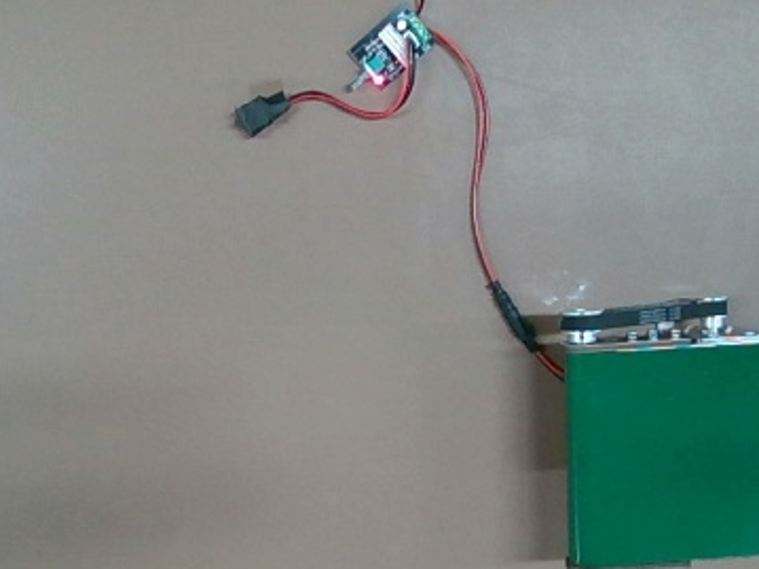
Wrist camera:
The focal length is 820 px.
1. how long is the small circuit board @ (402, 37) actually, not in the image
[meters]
Looks like 0.062 meters.
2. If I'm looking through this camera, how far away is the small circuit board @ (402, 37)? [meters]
The depth is 0.559 meters.
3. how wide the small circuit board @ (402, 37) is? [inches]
1.4 inches, roughly.
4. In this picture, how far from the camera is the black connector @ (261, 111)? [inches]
I'd estimate 22.2 inches.
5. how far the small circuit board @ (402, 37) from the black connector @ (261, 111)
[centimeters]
Just about 10.9 centimeters.
